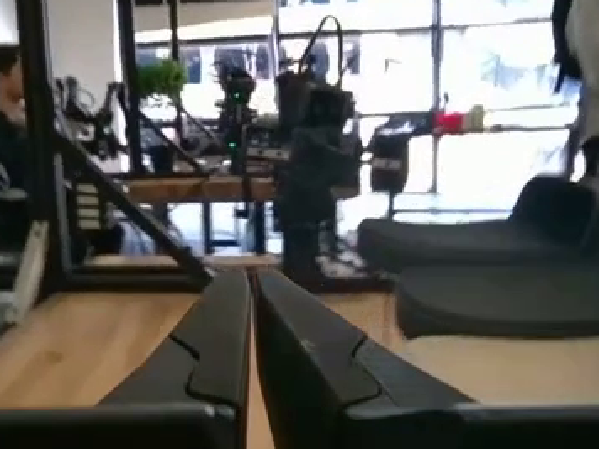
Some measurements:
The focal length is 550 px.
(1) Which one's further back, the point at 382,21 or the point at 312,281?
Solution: The point at 382,21
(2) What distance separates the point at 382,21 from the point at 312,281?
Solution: 156.3in
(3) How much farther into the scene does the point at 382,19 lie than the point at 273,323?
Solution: 166.9in
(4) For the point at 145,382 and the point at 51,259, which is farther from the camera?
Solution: The point at 51,259
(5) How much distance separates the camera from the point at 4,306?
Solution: 28.9in
